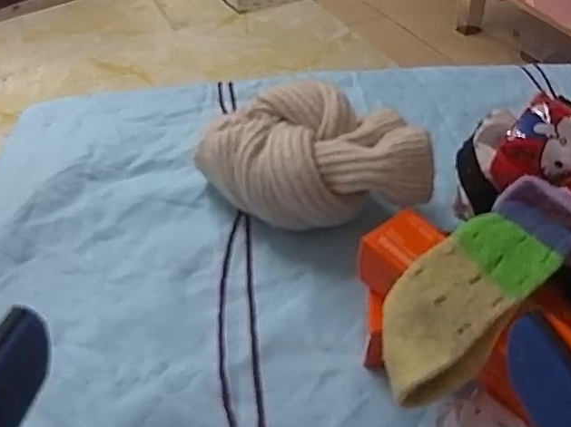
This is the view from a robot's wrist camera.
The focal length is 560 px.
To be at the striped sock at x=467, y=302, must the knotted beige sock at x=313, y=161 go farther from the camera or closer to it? closer
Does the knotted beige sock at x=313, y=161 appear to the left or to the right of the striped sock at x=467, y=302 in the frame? left
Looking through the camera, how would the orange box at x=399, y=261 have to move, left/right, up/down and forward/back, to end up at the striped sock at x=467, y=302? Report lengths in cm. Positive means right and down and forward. 1.6, 0.9, -2.4
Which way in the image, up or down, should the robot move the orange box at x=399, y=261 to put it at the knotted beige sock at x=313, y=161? up
